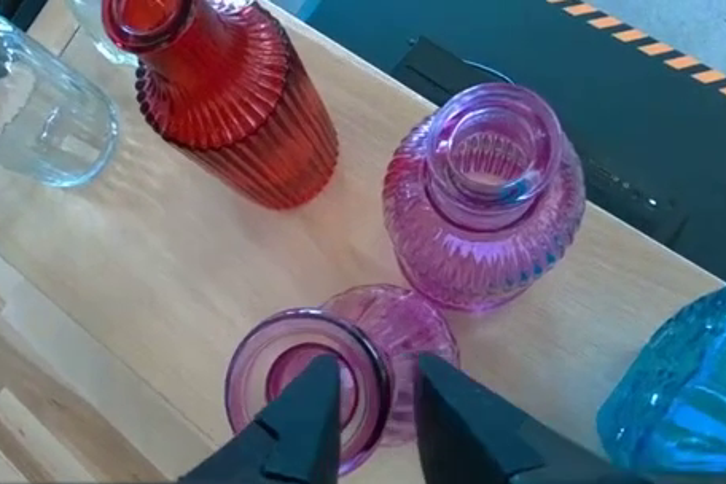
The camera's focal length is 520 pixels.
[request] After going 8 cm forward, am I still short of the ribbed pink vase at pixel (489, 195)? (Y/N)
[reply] N
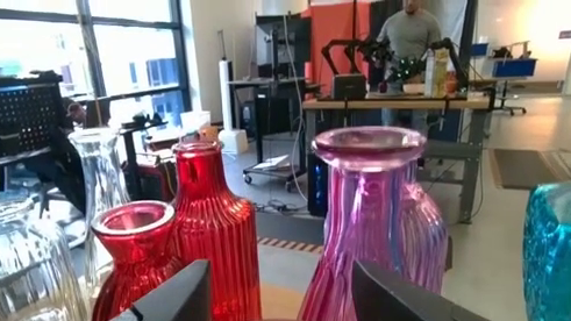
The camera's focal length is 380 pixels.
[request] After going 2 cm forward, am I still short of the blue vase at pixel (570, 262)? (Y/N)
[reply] Y
